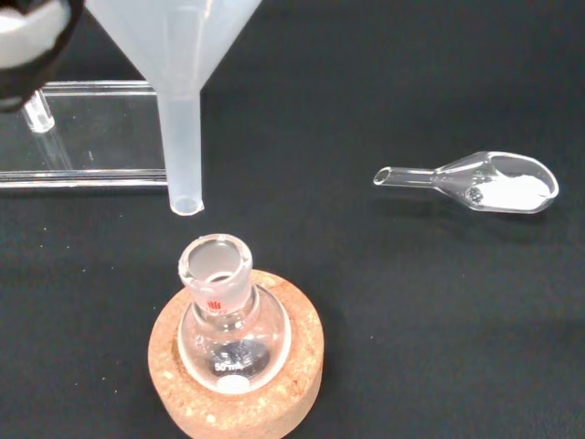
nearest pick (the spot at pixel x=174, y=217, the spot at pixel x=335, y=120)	the spot at pixel x=174, y=217
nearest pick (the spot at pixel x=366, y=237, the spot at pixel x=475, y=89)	the spot at pixel x=366, y=237
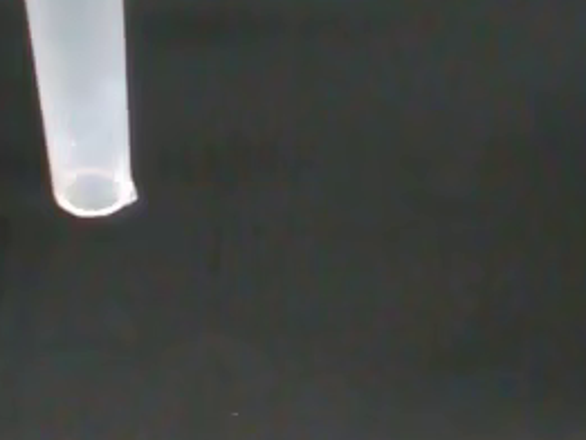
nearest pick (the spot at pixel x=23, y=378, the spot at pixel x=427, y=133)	the spot at pixel x=23, y=378
